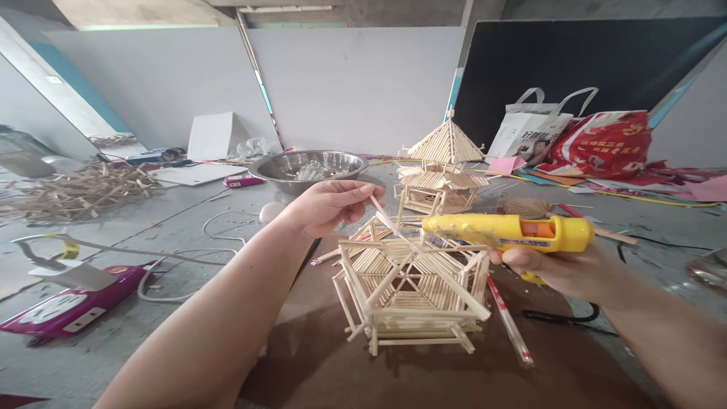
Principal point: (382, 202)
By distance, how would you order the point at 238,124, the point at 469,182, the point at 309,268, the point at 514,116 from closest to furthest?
the point at 309,268
the point at 469,182
the point at 514,116
the point at 238,124

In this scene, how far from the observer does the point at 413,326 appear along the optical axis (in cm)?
20.2

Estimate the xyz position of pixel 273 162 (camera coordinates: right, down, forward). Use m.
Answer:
(-0.316, -0.155, 0.524)

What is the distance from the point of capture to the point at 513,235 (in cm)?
12.2

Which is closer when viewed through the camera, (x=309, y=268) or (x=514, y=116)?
(x=309, y=268)

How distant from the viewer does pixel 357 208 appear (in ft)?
0.722

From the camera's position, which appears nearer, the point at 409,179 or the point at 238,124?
the point at 409,179

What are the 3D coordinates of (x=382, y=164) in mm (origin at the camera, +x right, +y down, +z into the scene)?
(2, -237, 837)

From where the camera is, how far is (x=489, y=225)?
0.422 ft

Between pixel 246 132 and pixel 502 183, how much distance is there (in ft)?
3.820

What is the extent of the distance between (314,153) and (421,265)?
550 millimetres

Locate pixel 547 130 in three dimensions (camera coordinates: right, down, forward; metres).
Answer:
(0.602, -0.352, 0.655)

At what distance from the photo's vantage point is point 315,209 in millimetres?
176

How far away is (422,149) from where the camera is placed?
384 mm

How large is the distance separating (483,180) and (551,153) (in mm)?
618

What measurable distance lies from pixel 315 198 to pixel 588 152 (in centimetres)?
95.7

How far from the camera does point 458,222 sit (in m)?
0.140

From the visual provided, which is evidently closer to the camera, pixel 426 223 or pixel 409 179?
pixel 426 223

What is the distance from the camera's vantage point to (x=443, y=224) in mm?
147

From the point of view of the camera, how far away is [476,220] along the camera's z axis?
0.134 metres

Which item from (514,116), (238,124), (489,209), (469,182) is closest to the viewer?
(469,182)

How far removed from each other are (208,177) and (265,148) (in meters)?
0.273

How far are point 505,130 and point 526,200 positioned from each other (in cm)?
47.5
